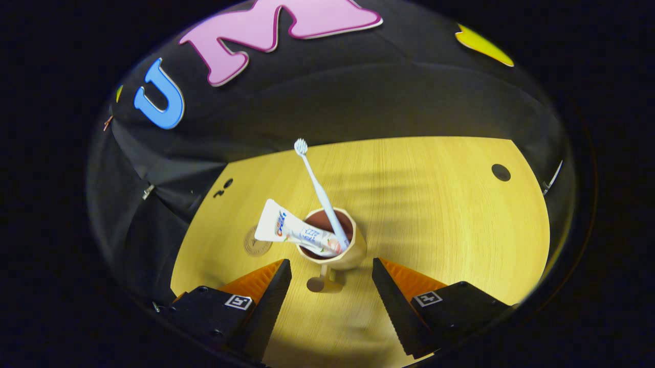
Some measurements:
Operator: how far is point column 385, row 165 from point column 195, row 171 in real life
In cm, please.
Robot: 81.8 cm
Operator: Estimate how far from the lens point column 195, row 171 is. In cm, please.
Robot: Maybe 60.8 cm.
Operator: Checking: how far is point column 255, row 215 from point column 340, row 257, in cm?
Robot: Just about 29.8 cm.
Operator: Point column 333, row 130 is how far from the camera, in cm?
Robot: 38.3 cm from the camera.
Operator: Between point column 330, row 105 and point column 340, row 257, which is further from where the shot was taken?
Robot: Point column 330, row 105, by depth.
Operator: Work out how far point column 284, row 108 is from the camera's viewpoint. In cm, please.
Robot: Roughly 31.9 cm.
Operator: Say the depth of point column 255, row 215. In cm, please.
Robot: About 37.7 cm from the camera.
